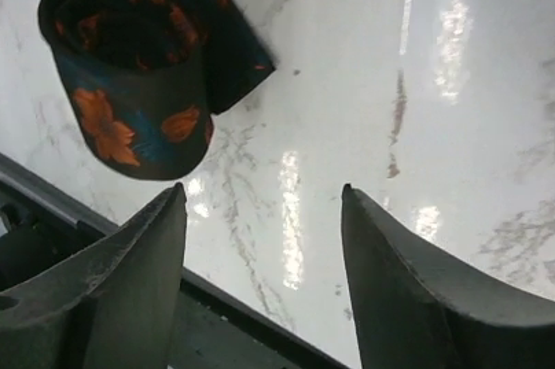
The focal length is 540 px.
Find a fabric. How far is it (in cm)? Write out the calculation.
Pixel: (154, 47)
Endpoints: (70, 99), (249, 27)
Size in the image = √((249 - 70)² + (99 - 27)²) = 193 px
Real size ≈ 9.6 cm
Distance from the camera = focal length × real size / size in the image = 540 × 9.6 / 193 = 26.9 cm
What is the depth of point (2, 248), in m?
0.491
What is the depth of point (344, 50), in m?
0.232
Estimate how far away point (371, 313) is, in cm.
10.3
